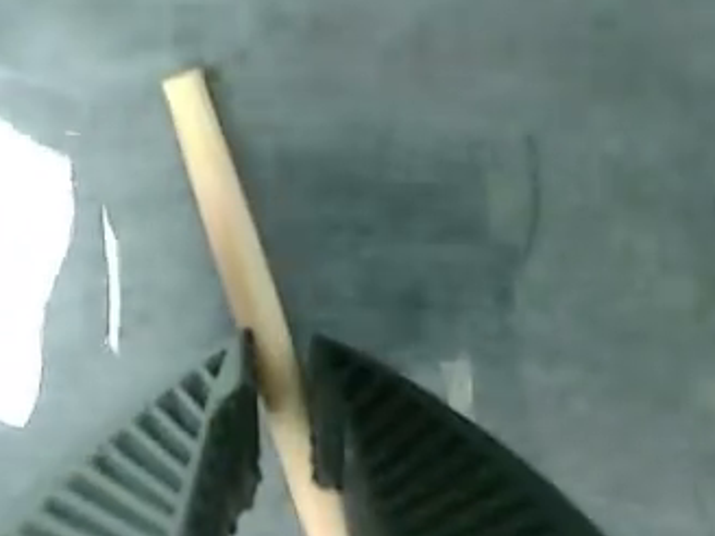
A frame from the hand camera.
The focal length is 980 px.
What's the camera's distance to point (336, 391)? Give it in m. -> Around 0.114 metres
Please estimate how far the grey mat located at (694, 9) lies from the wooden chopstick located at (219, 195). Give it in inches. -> Around 2.3 inches
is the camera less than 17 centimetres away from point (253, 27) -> Yes
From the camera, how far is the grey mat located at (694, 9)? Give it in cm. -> Around 11.2 centimetres
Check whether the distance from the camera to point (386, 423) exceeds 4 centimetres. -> Yes
